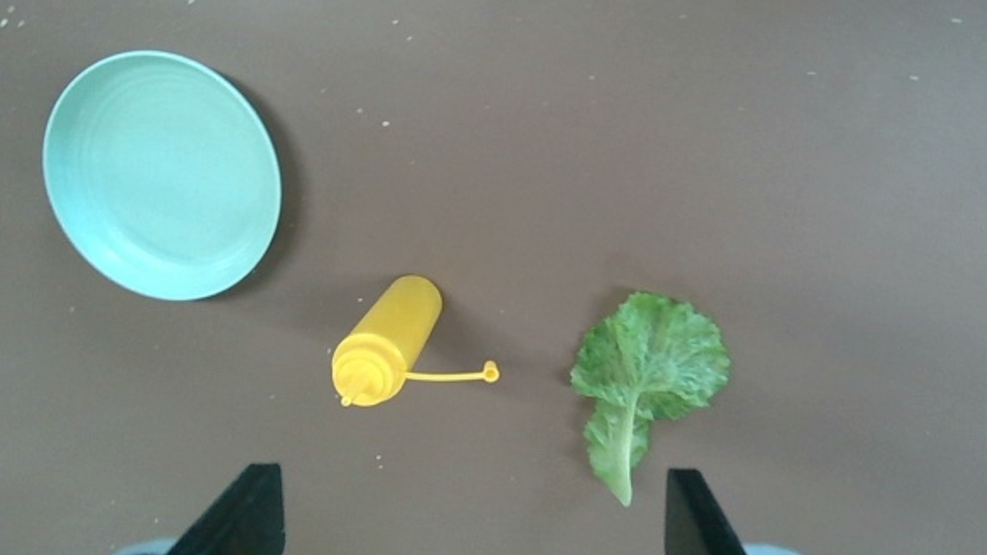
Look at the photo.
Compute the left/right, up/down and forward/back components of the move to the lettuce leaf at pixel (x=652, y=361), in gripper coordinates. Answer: Right 11.7 centimetres, then down 7.4 centimetres, then forward 35.2 centimetres
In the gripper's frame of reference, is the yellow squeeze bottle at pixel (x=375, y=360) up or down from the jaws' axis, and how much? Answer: Down 3.7 centimetres
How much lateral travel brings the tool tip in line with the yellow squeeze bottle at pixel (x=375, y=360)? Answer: Left 7.7 centimetres
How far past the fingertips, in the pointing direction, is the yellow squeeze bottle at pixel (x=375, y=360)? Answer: Approx. 23.1 centimetres
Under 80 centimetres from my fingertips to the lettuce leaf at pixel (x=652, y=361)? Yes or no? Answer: Yes
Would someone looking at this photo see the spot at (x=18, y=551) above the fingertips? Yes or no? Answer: No
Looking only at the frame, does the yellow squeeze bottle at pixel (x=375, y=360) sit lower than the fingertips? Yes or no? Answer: No
